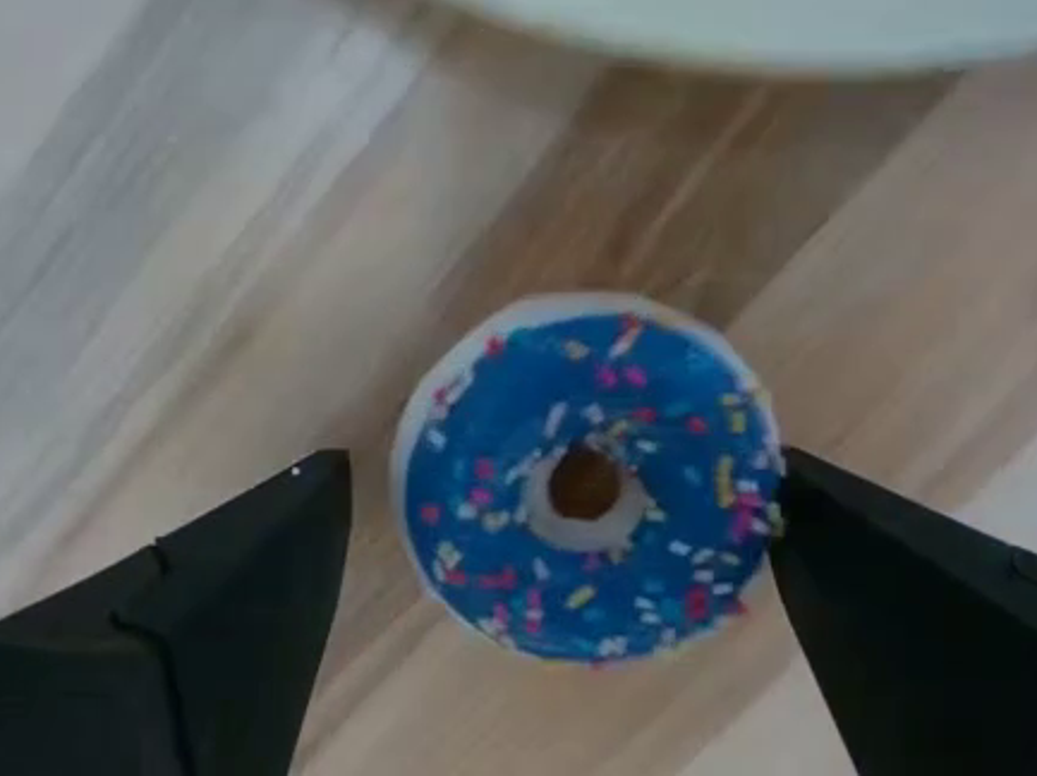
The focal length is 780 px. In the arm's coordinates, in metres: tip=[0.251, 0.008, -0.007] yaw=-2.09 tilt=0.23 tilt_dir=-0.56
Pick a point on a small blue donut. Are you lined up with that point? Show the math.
Small blue donut: at (585, 511)
Where the gripper would land: (561, 487)
Offset right in the image: about 0.002 m
Offset up in the image: about 0.001 m
Image right, in the arm's axes = (cos(yaw), sin(yaw)) = (cos(-2.09), sin(-2.09)) = (-0.496, -0.868)
Image up, in the arm's axes = (-sin(yaw), cos(yaw)) = (0.868, -0.496)
Move = offset right * image right + offset up * image up = 0.002 * (-0.496, -0.868) + 0.001 * (0.868, -0.496) = (0.000, -0.002) m
New position = tip + move = (0.251, 0.008) + (0.000, -0.002) = (0.251, 0.006) m
Distance to move = sqrt(0.000^2 + (-0.002)^2) = 0.002 m
Lined up (within 0.02 m)? 0.002 < 0.02, so yes
